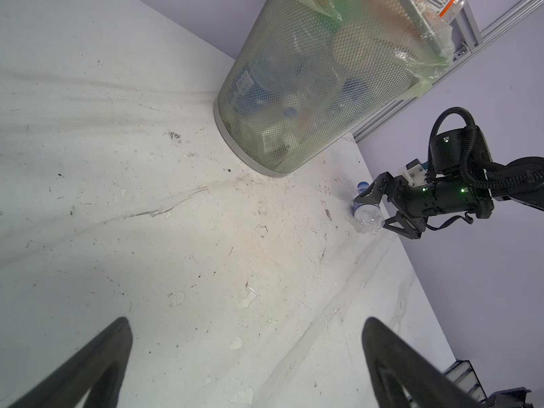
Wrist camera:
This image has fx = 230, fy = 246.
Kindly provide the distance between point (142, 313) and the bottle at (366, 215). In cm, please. As the crow flies, point (142, 313) to the bottle at (366, 215) is 49.8 cm.
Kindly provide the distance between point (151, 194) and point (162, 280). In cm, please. As the crow flies, point (151, 194) to point (162, 280) is 9.8 cm.
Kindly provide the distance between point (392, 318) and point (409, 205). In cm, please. As the crow flies, point (392, 318) to point (409, 205) is 22.4 cm.
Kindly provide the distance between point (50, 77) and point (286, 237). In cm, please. As the crow flies, point (50, 77) to point (286, 237) is 38.1 cm.
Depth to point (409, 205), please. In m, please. From the viewpoint of this photo, point (409, 205) is 0.476 m away.
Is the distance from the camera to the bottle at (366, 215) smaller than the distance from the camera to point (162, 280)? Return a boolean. False
